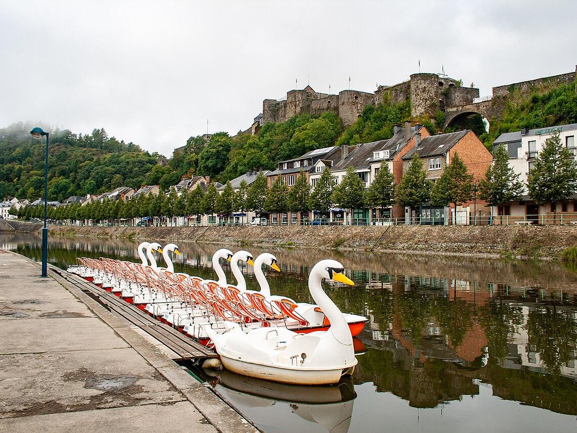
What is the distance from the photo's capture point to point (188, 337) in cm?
1453

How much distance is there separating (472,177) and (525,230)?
1231cm

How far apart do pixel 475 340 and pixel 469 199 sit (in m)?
42.1

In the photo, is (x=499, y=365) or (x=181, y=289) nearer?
(x=499, y=365)

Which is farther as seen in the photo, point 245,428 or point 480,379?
point 480,379

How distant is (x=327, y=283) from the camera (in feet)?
89.5

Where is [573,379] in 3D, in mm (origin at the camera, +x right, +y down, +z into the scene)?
(6263, 3589, 11460)

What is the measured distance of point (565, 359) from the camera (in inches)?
512

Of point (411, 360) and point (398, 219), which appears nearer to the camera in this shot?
point (411, 360)

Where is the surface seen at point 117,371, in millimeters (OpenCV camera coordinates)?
(-2897, 2631, 8821)

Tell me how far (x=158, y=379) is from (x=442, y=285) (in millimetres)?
20280

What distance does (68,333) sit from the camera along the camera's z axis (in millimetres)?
11636

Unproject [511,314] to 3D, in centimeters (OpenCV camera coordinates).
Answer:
(800, 351, 1869)

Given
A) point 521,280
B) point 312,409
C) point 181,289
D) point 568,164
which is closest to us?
point 312,409

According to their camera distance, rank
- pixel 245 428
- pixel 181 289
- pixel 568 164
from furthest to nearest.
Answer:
pixel 568 164
pixel 181 289
pixel 245 428

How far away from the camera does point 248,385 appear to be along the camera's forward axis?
11326mm

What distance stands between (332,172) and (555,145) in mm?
35337

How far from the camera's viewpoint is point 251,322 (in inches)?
609

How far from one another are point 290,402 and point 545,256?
3490 centimetres

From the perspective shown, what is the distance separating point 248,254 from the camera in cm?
1814

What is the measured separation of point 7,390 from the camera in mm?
7705

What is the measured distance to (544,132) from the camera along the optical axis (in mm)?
55254

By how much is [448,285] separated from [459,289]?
4.62ft
